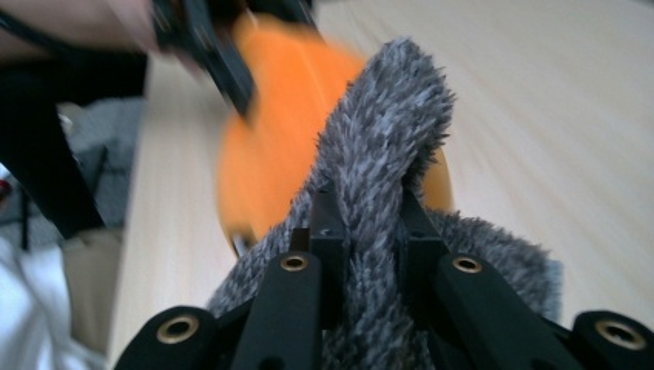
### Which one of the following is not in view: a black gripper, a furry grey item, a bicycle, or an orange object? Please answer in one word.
Bicycle

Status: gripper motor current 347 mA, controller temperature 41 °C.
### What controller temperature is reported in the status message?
41 °C

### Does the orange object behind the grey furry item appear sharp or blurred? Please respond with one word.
Blurred

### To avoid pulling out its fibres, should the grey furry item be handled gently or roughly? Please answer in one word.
Gently

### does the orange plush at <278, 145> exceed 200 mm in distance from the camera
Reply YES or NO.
NO

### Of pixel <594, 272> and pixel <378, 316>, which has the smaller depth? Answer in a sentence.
Pixel <378, 316> is closer to the camera.

